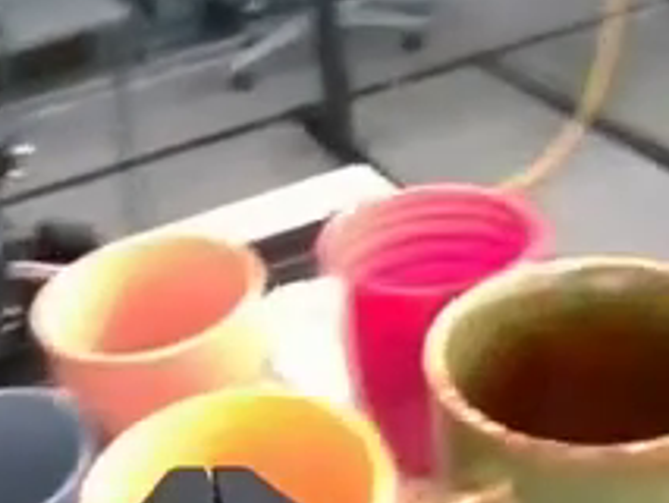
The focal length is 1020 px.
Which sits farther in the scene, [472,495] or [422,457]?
[422,457]

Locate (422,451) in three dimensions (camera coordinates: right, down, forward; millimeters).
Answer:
(35, 85, 442)

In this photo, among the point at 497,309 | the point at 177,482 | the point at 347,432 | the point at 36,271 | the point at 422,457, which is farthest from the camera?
the point at 36,271

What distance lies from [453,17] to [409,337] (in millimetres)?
3943

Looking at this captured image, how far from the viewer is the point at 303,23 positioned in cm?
378.6

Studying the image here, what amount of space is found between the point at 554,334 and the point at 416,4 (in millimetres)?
3958

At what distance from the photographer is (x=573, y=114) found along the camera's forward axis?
3.27 m

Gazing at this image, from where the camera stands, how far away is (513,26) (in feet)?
13.07

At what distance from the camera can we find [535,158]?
3.03m

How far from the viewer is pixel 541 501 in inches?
12.26

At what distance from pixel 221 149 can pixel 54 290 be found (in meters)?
3.00

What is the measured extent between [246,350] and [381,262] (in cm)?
10.7

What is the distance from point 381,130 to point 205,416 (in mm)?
3044

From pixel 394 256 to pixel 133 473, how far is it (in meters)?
0.20

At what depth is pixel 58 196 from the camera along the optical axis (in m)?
3.22

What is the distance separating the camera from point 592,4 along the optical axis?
4.04 meters

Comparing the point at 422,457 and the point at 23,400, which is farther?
the point at 422,457

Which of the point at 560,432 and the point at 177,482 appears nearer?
the point at 177,482

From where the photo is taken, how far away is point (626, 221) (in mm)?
2699

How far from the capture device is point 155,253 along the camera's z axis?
16.30 inches

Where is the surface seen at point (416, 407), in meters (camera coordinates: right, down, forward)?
(0.031, 0.063, 0.423)

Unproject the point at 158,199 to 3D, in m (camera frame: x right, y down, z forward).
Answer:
(-0.546, -0.160, 3.116)

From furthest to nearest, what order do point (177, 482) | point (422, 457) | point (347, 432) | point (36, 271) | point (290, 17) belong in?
point (290, 17) → point (36, 271) → point (422, 457) → point (347, 432) → point (177, 482)
